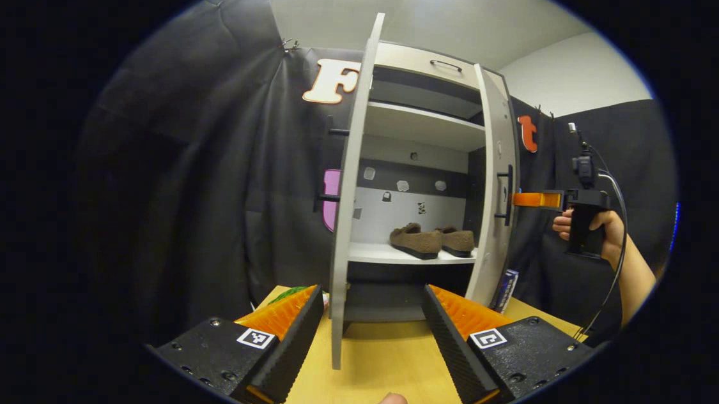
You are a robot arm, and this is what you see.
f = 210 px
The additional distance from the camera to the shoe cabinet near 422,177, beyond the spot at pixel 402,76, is 9.0 in.
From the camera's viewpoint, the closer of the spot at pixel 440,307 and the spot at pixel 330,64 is the spot at pixel 440,307.
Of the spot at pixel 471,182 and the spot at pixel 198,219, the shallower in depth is the spot at pixel 198,219.
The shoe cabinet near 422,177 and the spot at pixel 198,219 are 31.8 in apart.
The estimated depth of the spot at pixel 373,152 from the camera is 29.3 in.
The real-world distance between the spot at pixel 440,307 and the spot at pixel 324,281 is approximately 32.2 in.
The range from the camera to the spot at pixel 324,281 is 32.5 in.
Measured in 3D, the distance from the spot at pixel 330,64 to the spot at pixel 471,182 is 34.6 in.
